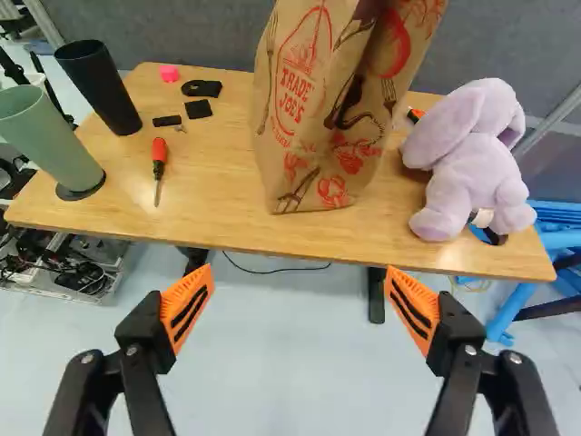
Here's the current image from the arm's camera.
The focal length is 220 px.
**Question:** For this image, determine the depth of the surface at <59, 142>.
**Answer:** 33.9cm

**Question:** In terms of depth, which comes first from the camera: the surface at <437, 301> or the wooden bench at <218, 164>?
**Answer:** the surface at <437, 301>

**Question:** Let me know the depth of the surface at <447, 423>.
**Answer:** 7.7cm

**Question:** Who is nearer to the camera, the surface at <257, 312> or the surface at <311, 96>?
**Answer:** the surface at <311, 96>

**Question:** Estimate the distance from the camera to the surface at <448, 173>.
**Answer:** 38.3cm

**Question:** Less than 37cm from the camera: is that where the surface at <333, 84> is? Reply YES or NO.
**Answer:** YES

